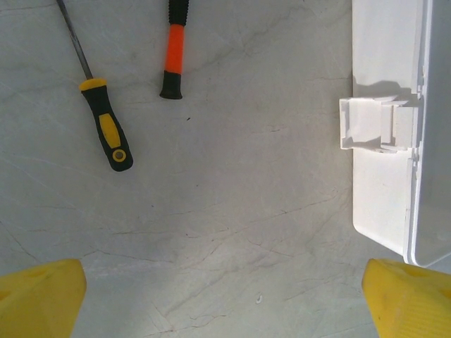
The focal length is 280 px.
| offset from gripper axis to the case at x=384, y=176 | right 0.15 meters / down 0.04 meters |
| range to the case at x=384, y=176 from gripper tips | 0.21 meters |
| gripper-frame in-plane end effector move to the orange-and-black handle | left 0.03 meters / up 0.06 meters |
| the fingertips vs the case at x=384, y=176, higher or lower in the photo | lower |
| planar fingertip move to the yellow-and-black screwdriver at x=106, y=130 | left 0.07 meters / up 0.02 meters |
